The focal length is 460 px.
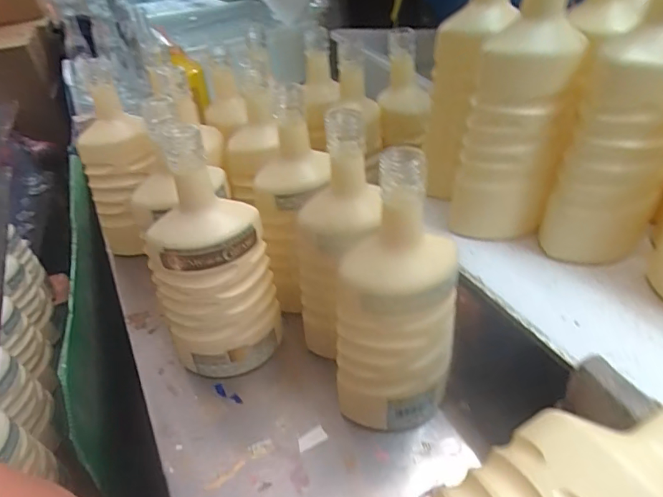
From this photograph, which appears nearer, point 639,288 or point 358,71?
point 639,288

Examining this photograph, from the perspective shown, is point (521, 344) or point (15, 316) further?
point (15, 316)

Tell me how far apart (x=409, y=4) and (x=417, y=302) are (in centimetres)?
65.8

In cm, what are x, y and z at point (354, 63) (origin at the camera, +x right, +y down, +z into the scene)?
(2.7, -22.1, 55.5)

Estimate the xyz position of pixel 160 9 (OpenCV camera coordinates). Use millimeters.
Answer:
(-375, -526, 1014)

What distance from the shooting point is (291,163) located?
1.545 feet

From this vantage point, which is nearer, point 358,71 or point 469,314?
point 469,314

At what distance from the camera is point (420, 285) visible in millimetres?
335

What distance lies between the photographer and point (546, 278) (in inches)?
15.71

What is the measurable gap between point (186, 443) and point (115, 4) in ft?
2.829

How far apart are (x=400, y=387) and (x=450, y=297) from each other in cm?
8.9

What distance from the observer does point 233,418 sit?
44.6 cm

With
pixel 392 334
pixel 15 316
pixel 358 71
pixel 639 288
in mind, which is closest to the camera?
pixel 392 334

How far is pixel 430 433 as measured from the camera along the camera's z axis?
0.424 m

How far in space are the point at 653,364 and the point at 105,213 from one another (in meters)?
0.602

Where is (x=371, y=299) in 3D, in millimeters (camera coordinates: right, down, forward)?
(30, 38, 345)

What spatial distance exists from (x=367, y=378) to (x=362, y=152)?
187 mm

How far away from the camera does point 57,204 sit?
1.337 m

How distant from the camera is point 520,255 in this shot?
42.8 cm

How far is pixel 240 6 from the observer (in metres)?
1.008

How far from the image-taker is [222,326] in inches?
17.21

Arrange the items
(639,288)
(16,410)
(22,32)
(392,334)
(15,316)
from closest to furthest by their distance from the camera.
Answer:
(392,334) → (639,288) → (16,410) → (15,316) → (22,32)

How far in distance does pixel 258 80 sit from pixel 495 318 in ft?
1.129
